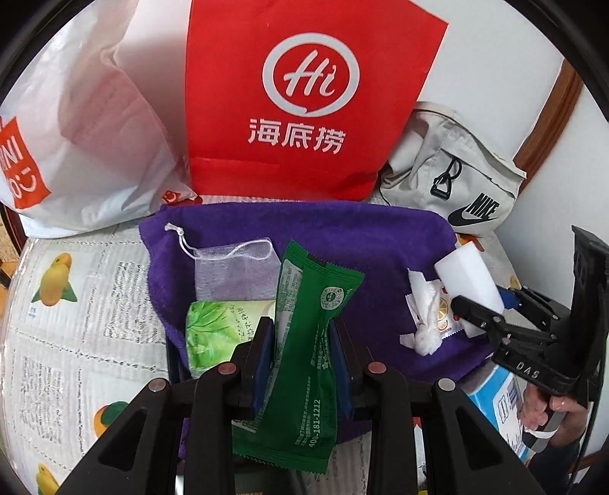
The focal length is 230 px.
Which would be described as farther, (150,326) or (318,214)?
(318,214)

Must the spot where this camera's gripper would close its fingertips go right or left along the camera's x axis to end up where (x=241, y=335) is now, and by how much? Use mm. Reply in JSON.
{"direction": "left", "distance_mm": 39}

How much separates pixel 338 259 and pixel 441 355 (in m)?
0.16

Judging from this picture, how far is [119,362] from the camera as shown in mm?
138

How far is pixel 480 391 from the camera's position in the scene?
0.14 meters

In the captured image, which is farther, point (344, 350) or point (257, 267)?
point (257, 267)

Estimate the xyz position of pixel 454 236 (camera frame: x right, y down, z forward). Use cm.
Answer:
(21.7, -4.0, 27.8)

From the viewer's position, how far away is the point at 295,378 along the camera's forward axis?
0.10 metres

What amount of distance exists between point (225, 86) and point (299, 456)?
0.27 m

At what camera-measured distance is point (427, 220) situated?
28.6cm

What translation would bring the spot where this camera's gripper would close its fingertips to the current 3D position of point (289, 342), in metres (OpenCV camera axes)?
(-0.005, 0.001, -0.027)

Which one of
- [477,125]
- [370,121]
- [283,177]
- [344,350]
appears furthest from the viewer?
[477,125]

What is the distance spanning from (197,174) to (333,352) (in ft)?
0.78

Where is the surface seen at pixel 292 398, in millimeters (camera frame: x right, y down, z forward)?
(-4, 62, 95)

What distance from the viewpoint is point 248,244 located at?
0.716 ft

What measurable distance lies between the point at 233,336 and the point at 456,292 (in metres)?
0.19

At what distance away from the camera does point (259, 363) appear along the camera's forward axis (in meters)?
0.08

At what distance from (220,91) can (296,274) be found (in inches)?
7.12

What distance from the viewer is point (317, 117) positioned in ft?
0.63

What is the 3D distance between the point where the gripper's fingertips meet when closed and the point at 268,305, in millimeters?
44

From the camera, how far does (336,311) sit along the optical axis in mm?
110

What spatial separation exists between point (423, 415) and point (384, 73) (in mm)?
250

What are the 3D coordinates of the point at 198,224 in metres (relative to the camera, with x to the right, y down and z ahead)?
(-0.093, -0.037, 0.197)

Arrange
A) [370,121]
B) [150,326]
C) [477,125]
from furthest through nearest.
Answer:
[477,125] > [370,121] > [150,326]

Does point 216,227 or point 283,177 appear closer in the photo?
point 216,227

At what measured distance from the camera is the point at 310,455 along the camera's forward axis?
0.09 metres

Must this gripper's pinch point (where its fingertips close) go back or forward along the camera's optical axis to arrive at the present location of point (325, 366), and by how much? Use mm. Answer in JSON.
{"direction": "back", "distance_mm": 26}
